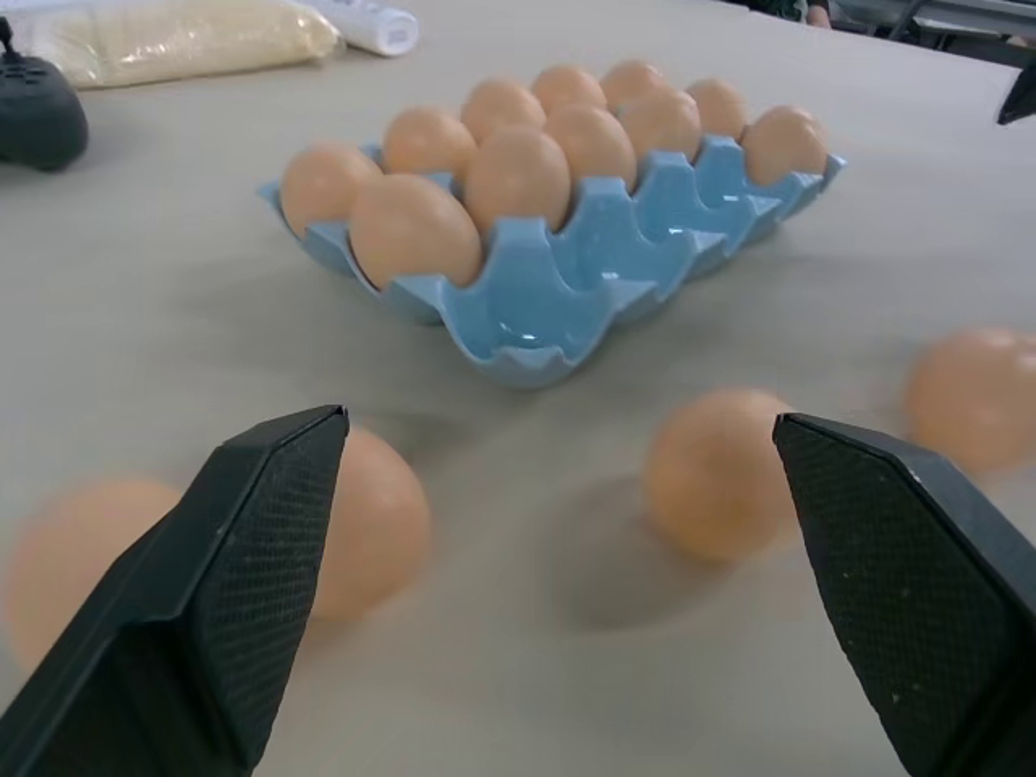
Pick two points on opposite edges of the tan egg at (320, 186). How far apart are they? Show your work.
True size ≈ 3.4 cm
Edges: (291, 227), (351, 146)
Size in the image = √((351 − 291)² + (227 − 146)²) = 101 px
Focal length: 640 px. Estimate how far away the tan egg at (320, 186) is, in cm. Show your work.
Distance = focal length × true size ÷ size in the image = 640 × 3.4 ÷ 101 = 21.5 cm
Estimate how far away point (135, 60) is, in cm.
39.0
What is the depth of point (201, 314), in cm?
21.9
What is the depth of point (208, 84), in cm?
40.2
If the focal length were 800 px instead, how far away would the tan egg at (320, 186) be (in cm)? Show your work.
Distance = focal length × true size ÷ size in the image = 800 × 3.4 ÷ 101 = 26.9 cm
